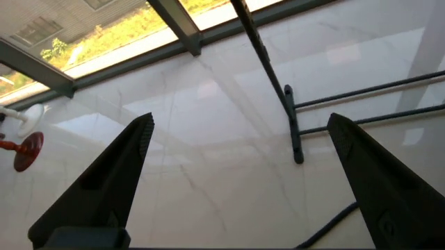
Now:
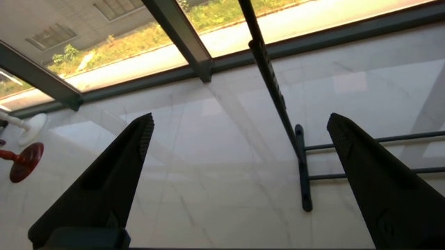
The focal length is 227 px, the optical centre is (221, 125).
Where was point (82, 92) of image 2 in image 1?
[75, 79]
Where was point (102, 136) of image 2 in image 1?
[98, 121]
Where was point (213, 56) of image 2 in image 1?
[201, 29]
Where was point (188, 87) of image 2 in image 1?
[180, 62]
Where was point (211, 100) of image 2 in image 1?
[202, 73]
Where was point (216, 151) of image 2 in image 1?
[212, 121]
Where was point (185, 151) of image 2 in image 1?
[181, 125]
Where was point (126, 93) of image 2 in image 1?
[117, 76]
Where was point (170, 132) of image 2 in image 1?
[165, 108]
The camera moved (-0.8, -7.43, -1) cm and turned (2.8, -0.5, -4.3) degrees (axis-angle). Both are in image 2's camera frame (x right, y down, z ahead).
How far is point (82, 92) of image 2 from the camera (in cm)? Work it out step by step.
Same point in image 1: (75, 79)
Lens distortion: small
With the camera's turn undone = (75, 79) rotated by (-2.8, 0.5, 4.3) degrees = (83, 80)
Parallax in y = 80 - 92 = -12 px
Pixels from centre = 80 - 125 = -45 px
Depth = (focal length × move down - pixels from centre × move ahead) / parallax = (227 × (-7.43) - (-45) × (-1)) / (-12) = (-1686.61 - 45) / (-12) = -1731.61 / (-12) = 144.3 cm
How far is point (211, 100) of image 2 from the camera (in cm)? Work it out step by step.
Same point in image 1: (202, 73)
Lens distortion: small
With the camera's turn undone = (202, 73) rotated by (-2.8, 0.5, 4.3) degrees = (208, 83)
Parallax in y = 83 - 100 = -17 px
Pixels from centre = 83 - 125 = -42 px
Depth = (focal length × move down - pixels from centre × move ahead) / parallax = (227 × (-7.43) - (-42) × (-1)) / (-17) = (-1686.61 - 42) / (-17) = -1728.61 / (-17) = 101.7 cm
